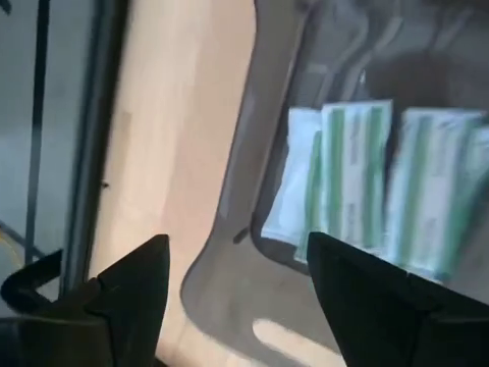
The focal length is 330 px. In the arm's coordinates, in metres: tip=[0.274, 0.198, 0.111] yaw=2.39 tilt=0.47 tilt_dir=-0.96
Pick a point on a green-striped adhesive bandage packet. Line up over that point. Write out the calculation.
Green-striped adhesive bandage packet: at (356, 121)
Spot straight below the gripper: (301, 176)
Gap right in the picture ~ 0.028 m
Gap up in the picture ~ 0.034 m
Picture right, in the arm's axes = (cos(yaw), sin(yaw)) = (cos(2.39), sin(2.39)) = (-0.731, 0.683)
Picture up, in the arm's axes = (-sin(yaw), cos(yaw)) = (-0.683, -0.731)
Move = gap right * picture right + gap up * picture up = 0.028 * (-0.731, 0.683) + 0.034 * (-0.683, -0.731) = (-0.044, -0.006) m
Target = tip + move = (0.274, 0.198) + (-0.044, -0.006) = (0.230, 0.192) m
Length of the move = sqrt((-0.044)**2 + (-0.006)**2) = 0.044 m
Lined up before moving (within 0.02 m)? 0.044 >= 0.02, so no
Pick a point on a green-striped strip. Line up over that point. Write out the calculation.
Green-striped strip: at (419, 159)
Spot straight below the gripper: (301, 176)
Gap right in the picture ~ 0.061 m
Gap up in the picture ~ 0.016 m
Picture right, in the arm's axes = (cos(yaw), sin(yaw)) = (cos(2.39), sin(2.39)) = (-0.731, 0.683)
Picture up, in the arm's axes = (-sin(yaw), cos(yaw)) = (-0.683, -0.731)
Move = gap right * picture right + gap up * picture up = 0.061 * (-0.731, 0.683) + 0.016 * (-0.683, -0.731) = (-0.056, 0.030) m
Target = tip + move = (0.274, 0.198) + (-0.056, 0.030) = (0.218, 0.228) m
Length of the move = sqrt((-0.056)**2 + 0.030**2) = 0.064 m
Lined up before moving (within 0.02 m)? 0.064 >= 0.02, so no
